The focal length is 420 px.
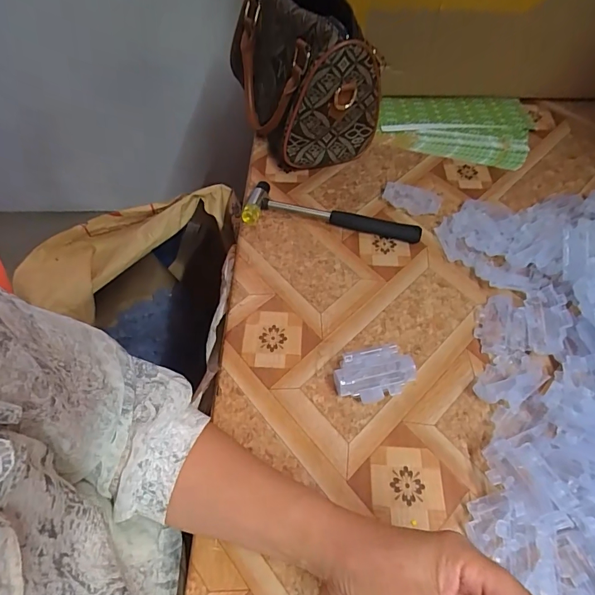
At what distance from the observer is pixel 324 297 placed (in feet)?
1.478

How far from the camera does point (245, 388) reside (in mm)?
386

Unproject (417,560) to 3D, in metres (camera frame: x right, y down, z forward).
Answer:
(0.065, 0.143, 0.225)

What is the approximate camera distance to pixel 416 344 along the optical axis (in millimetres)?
420

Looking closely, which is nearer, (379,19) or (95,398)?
(95,398)

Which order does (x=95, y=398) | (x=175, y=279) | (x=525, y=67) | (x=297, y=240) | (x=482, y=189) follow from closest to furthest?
1. (x=95, y=398)
2. (x=297, y=240)
3. (x=482, y=189)
4. (x=525, y=67)
5. (x=175, y=279)

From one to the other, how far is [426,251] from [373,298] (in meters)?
0.096

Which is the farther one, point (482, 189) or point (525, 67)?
point (525, 67)

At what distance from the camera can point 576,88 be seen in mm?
680

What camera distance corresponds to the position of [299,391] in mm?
386

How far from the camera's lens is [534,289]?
1.464 feet

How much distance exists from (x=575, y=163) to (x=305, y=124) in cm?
38.1

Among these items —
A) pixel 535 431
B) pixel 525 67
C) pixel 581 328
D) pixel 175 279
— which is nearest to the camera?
pixel 535 431

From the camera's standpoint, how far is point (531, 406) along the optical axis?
0.378m

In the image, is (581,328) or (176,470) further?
(581,328)

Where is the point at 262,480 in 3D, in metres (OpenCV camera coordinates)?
(-0.024, 0.124, 0.280)

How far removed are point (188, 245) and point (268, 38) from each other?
24.88 inches

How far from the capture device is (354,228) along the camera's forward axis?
512mm

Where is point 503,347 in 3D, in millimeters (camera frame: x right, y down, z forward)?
(199, 48, 408)

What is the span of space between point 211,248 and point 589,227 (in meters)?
0.841

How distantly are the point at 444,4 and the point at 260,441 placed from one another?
24.30 inches

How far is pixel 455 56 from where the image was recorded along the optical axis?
2.120 ft

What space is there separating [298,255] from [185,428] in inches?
9.66
